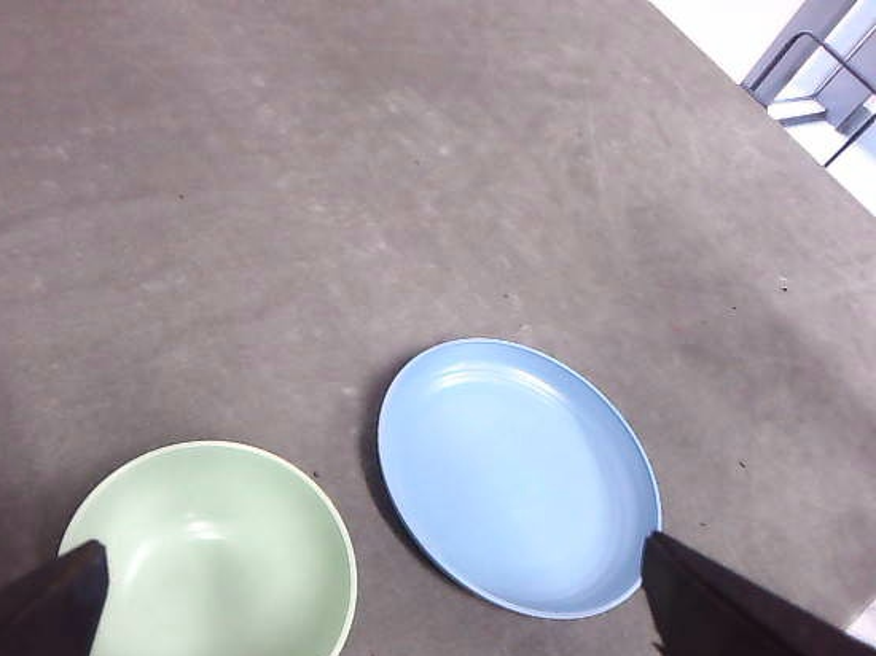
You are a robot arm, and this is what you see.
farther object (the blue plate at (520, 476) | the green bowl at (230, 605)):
blue plate
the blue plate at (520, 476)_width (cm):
19.8
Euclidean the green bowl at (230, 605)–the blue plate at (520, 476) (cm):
20.9
